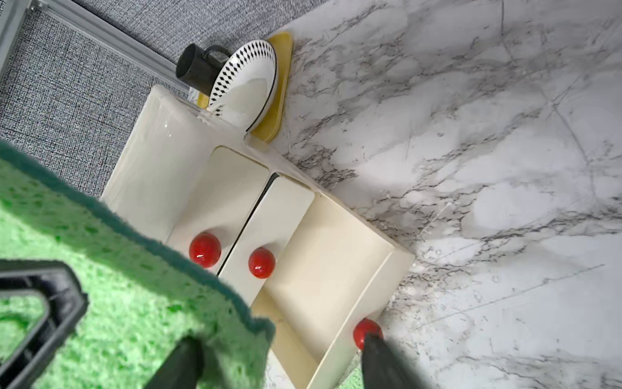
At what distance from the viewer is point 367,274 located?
1.295 ft

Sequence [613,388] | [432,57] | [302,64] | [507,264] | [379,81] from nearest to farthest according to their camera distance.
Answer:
[613,388]
[507,264]
[432,57]
[379,81]
[302,64]

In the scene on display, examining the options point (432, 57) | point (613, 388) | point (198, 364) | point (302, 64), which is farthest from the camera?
point (302, 64)

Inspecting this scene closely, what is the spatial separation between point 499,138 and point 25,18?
2.933 ft

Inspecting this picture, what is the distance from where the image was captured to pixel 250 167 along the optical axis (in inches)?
11.33

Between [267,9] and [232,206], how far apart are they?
461 mm

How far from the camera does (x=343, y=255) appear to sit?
1.378ft

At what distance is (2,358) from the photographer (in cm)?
9.8

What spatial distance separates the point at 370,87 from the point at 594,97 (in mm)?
240

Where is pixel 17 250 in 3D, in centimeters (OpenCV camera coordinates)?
(-10.0, 1.8, 9.5)

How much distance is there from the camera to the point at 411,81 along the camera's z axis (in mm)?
424

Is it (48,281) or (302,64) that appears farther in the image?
(302,64)

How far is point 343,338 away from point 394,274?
0.275 ft

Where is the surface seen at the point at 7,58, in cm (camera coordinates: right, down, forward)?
(-62.2, -25.9, 55.5)

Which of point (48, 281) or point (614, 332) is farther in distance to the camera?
point (614, 332)

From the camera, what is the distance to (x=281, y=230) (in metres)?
0.357

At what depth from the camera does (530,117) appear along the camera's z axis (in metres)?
0.333

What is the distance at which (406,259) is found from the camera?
35.2cm

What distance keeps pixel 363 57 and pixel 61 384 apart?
1.617ft

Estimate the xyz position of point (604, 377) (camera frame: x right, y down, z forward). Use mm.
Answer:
(219, 128, 263)

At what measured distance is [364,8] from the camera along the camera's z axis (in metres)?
0.507

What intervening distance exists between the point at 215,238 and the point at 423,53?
35.0cm

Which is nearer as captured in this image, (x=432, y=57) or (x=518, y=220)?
(x=518, y=220)
